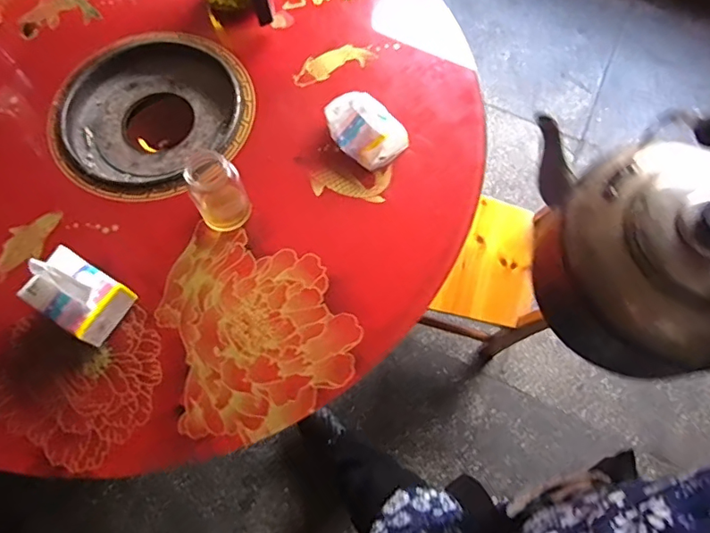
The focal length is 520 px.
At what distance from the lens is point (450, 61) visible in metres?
0.961

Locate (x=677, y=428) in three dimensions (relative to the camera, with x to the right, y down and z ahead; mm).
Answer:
(850, 426, 1391)

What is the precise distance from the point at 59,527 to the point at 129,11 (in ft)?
3.656

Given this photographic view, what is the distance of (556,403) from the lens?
1.398m

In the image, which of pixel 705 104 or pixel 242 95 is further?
pixel 705 104

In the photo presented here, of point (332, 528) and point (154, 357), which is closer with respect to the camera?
point (154, 357)

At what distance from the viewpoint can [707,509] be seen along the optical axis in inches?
9.29

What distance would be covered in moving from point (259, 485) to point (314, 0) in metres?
1.114

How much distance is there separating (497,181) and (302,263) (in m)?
1.029

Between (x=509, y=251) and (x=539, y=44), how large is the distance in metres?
1.072

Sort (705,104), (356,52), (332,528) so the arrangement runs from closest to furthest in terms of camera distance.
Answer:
(356,52)
(332,528)
(705,104)

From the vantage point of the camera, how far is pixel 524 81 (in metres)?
1.802

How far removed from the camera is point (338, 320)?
78.1 cm

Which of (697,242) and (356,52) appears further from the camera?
(356,52)

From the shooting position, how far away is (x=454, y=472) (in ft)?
4.301

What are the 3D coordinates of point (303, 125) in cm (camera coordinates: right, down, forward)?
(-9.1, -25.0, 90.1)

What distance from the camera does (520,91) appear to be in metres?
1.785

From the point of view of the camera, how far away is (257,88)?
36.19 inches

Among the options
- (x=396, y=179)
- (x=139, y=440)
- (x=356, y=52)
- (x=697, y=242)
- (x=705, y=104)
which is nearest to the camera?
(x=697, y=242)

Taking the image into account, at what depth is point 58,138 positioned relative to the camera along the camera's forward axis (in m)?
0.876

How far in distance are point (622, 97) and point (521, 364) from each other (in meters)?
1.067

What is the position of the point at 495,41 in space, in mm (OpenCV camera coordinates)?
(516, -829, 1857)

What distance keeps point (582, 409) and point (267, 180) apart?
3.490 ft
